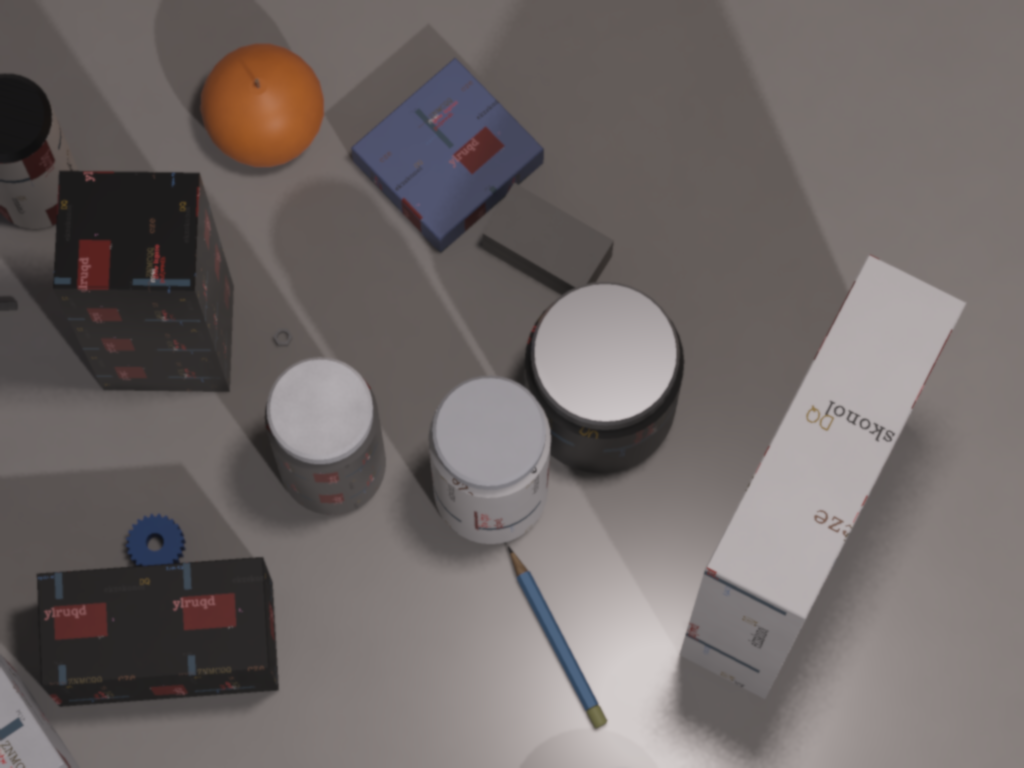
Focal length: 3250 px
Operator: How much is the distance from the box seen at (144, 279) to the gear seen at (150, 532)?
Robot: I get 0.23 meters.
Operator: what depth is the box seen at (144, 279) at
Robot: Roughly 1.70 meters from the viewpoint.
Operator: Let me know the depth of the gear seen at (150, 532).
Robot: Maybe 1.88 meters.
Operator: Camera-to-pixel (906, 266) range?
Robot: Pixel (906, 266) sits about 1.93 meters away.
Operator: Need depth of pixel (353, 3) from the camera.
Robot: Maybe 1.97 meters.
